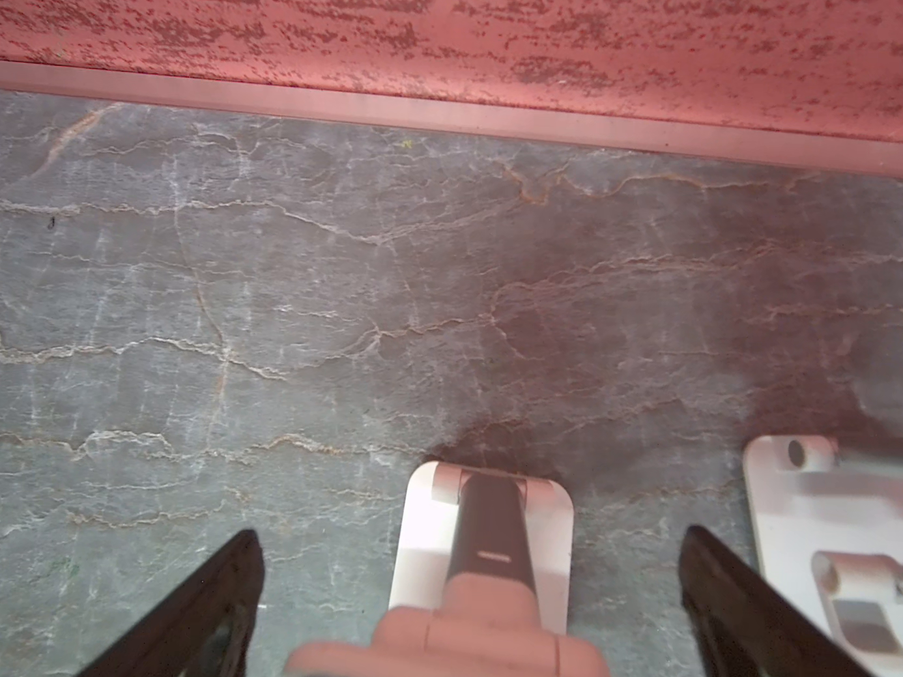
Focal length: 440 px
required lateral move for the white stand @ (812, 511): Right
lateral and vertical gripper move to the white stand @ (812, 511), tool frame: 13.3 cm right and 5.2 cm down
